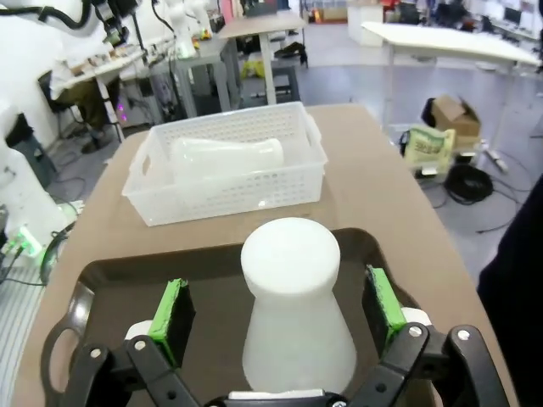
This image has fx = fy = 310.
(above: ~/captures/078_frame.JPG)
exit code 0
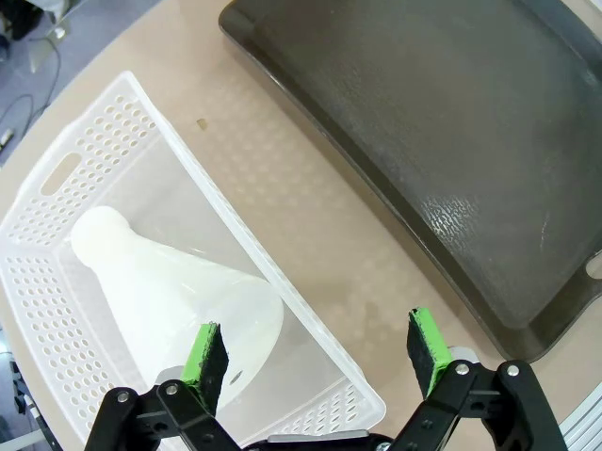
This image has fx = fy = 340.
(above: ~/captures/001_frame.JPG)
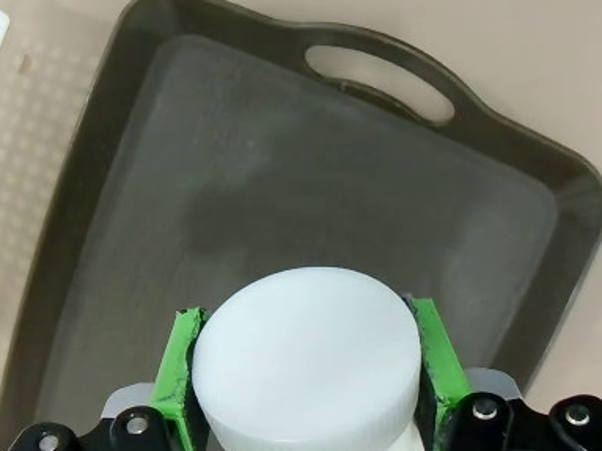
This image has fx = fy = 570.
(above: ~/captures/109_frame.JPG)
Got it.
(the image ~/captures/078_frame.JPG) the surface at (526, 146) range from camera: 203 cm
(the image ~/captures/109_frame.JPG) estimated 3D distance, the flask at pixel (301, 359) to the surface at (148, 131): 22 cm
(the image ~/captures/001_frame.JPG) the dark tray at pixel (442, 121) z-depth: 24 cm
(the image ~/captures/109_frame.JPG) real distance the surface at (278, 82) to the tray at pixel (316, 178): 6 cm
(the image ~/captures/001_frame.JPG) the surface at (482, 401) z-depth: 9 cm
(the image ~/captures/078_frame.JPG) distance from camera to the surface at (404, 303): 28 cm
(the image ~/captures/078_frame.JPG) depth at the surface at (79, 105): 227 cm
